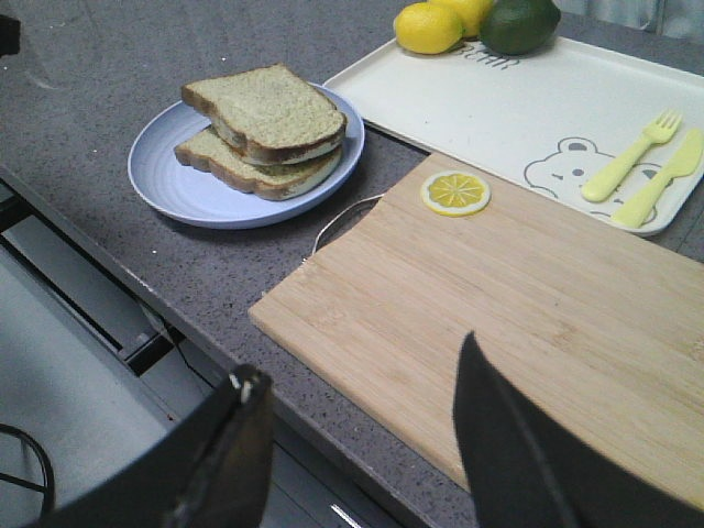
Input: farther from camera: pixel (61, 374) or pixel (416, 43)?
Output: Pixel (61, 374)
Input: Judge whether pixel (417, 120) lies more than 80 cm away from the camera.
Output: No
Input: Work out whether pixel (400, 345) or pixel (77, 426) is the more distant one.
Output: Pixel (77, 426)
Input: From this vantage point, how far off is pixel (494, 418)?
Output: 9.0 cm
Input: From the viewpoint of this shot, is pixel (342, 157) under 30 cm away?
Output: No
